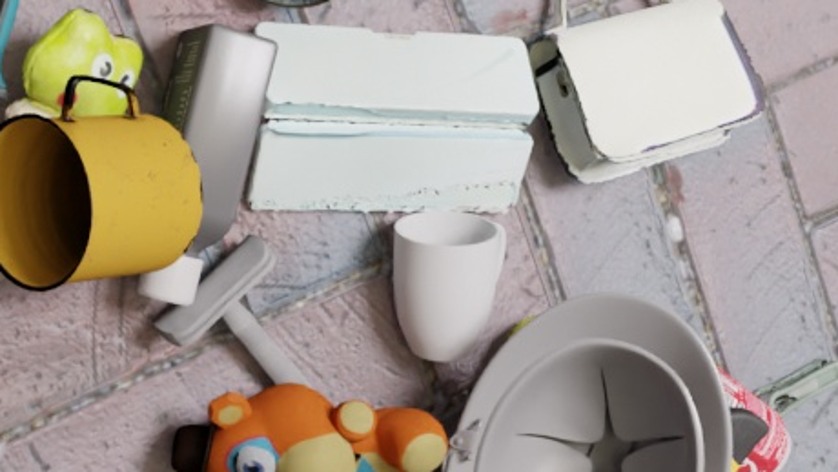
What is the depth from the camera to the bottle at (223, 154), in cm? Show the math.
Opposite edges: (232, 28), (168, 303)
Real size across the view ≈ 17.9 cm
Size in the image = √((232 - 168)² + (303 - 28)²) = 282 px
Focal length ≈ 1670 px
Distance from the camera = focal length × real size / size in the image = 1670 × 17.9 / 282 = 106.0 cm
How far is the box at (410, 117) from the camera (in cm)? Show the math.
Opposite edges: (261, 122), (533, 139)
Real size across the view ≈ 18.5 cm
Size in the image = √((533 - 261)² + (139 - 122)²) = 273 px
Distance from the camera = focal length × real size / size in the image = 1670 × 18.5 / 273 = 113.2 cm
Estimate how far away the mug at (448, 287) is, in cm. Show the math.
Opposite edges: (448, 211), (448, 362)
Real size across the view ≈ 10.5 cm
Size in the image = 362 - 211 = 151 px
Distance from the camera = focal length × real size / size in the image = 1670 × 10.5 / 151 = 116.1 cm
